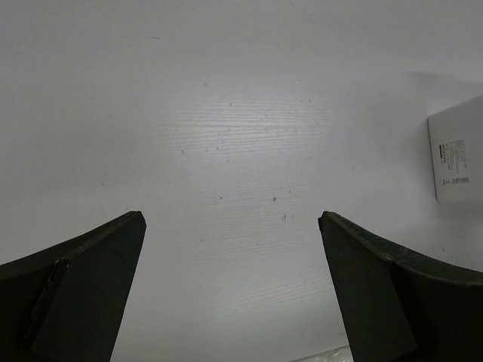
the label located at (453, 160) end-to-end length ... 6.3 centimetres
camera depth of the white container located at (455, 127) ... 42.4 centimetres
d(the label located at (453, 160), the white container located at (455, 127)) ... 4.7 centimetres
